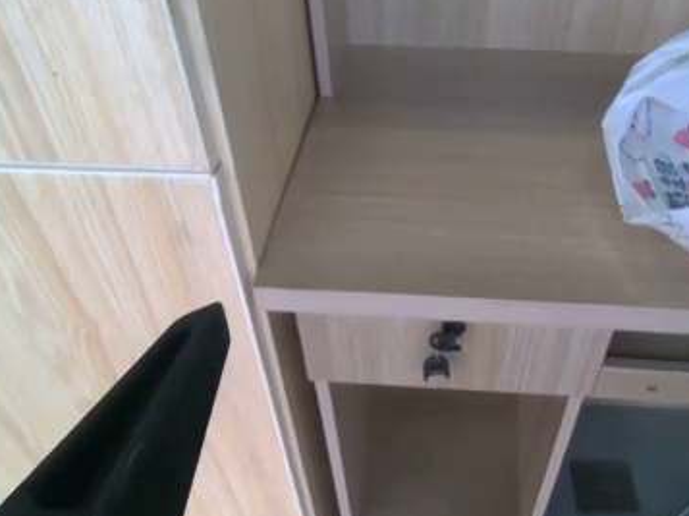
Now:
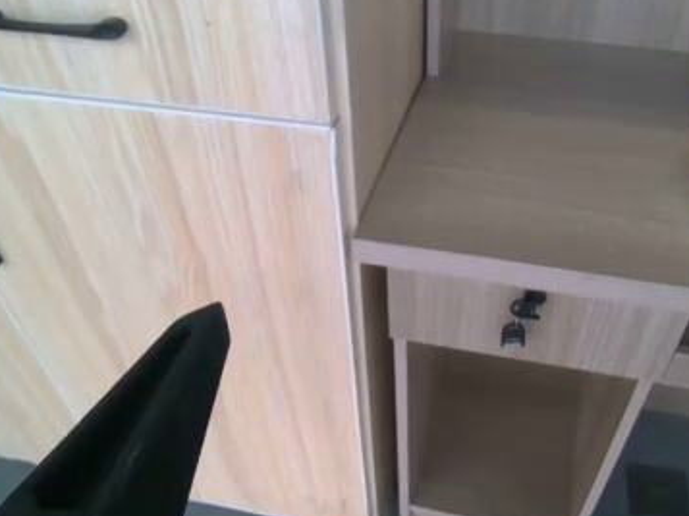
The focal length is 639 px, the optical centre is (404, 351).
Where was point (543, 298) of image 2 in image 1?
[462, 328]
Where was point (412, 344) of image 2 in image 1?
[334, 385]
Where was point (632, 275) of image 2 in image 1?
[550, 297]
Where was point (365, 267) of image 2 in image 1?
[272, 315]
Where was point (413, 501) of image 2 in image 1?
out of view
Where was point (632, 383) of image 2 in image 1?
[563, 400]
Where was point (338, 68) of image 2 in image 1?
[211, 111]
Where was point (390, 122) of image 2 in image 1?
[284, 154]
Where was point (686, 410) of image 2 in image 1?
[618, 403]
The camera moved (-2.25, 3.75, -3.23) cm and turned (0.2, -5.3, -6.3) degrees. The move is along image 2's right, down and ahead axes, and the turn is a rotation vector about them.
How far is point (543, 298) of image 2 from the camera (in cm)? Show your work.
Match in image 1: (462, 328)
Lens distortion: small
Corrected for the turn = (462, 328) rotated by (-0.2, 5.3, 6.3) degrees = (524, 340)
Parallax in y = 340 − 298 = 42 px
Pixels from centre = 340 − 351 = -11 px
Depth = (focal length × move down − pixels from centre × move ahead) ÷ parallax = (639 × 3.75 − (-11) × (-3.23)) ÷ 42 = (2396.25 − 35.53) ÷ 42 = 2360.72 ÷ 42 = 56.2 cm
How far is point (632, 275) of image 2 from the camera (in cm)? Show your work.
Match in image 1: (550, 297)
Lens distortion: small
Corrected for the turn = (550, 297) rotated by (-0.2, 5.3, 6.3) degrees = (619, 318)
Parallax in y = 318 − 275 = 43 px
Pixels from centre = 318 − 351 = -33 px
Depth = (focal length × move down − pixels from centre × move ahead) ÷ parallax = (639 × 3.75 − (-33) × (-3.23)) ÷ 43 = (2396.25 − 106.59) ÷ 43 = 2289.66 ÷ 43 = 53.2 cm
